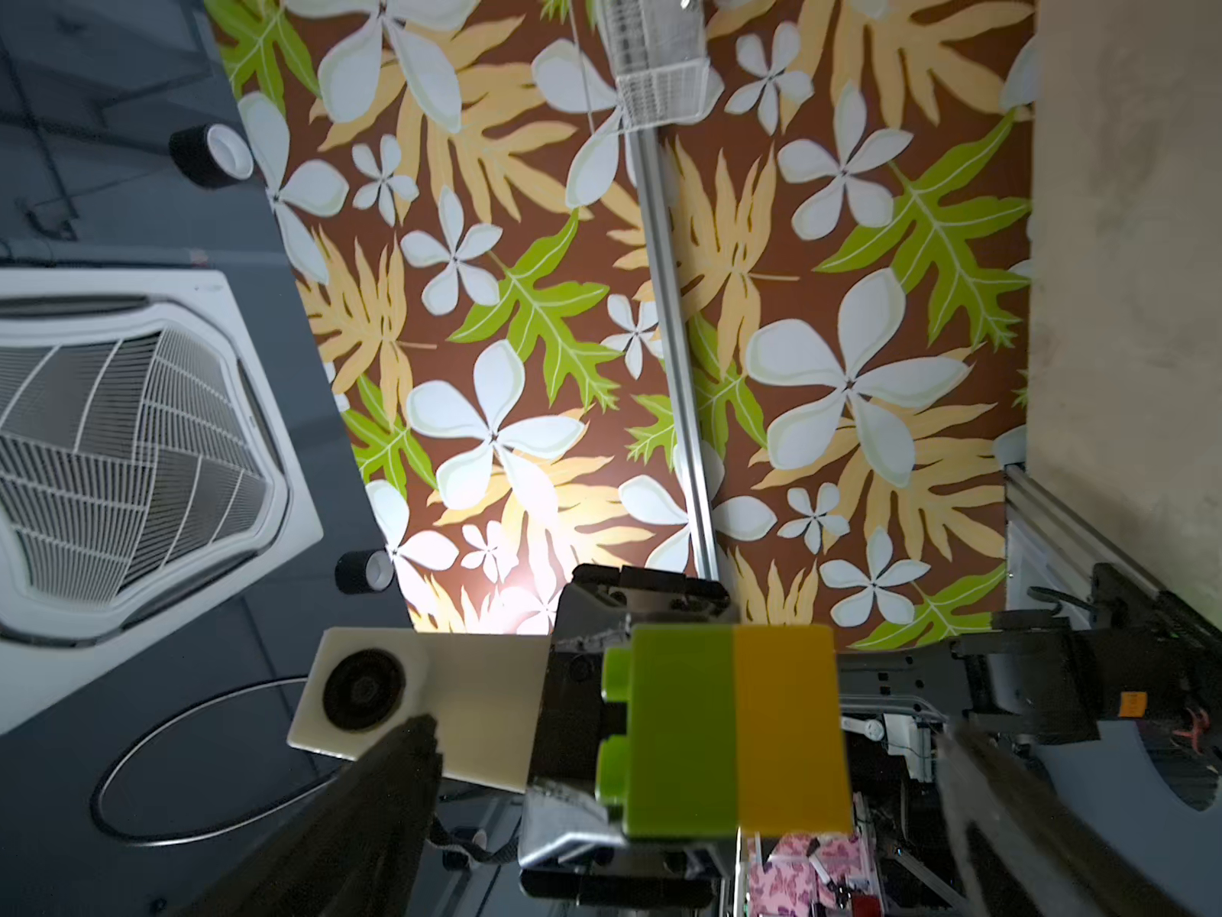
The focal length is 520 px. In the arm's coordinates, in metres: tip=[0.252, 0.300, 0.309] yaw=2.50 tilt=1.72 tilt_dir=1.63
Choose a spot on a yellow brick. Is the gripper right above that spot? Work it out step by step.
Yellow brick: pixel (790, 729)
Spot straight below the gripper: (682, 750)
Error right in the picture: about 0.002 m
Error up in the picture: about -0.004 m
Picture right, in the arm's axes = (cos(yaw), sin(yaw)) = (cos(2.50), sin(2.50)) = (-0.801, 0.598)
Picture up, in the arm's axes = (-sin(yaw), cos(yaw)) = (-0.598, -0.801)
Move = error right * picture right + error up * picture up = 0.002 * (-0.801, 0.598) + (-0.004) * (-0.598, -0.801) = (0.001, 0.004) m
Goal = tip + move = (0.252, 0.300) + (0.001, 0.004) = (0.253, 0.304) m
Distance to move = sqrt(0.001^2 + 0.004^2) = 0.004 m
Lined up (within 0.02 m)? 0.004 < 0.02, so yes
